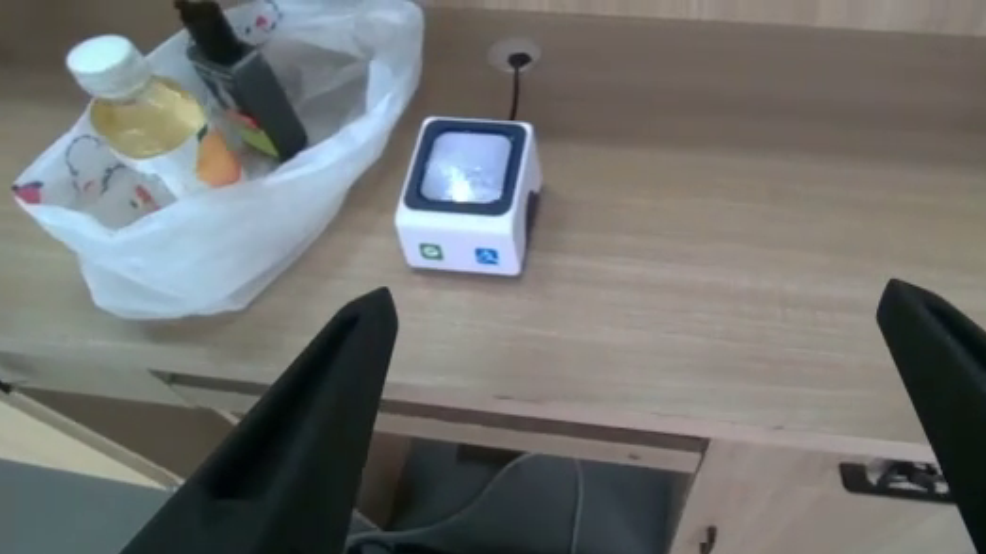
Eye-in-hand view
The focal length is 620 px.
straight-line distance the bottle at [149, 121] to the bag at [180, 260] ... 9.3 centimeters
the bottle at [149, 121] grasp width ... 5.9 centimeters
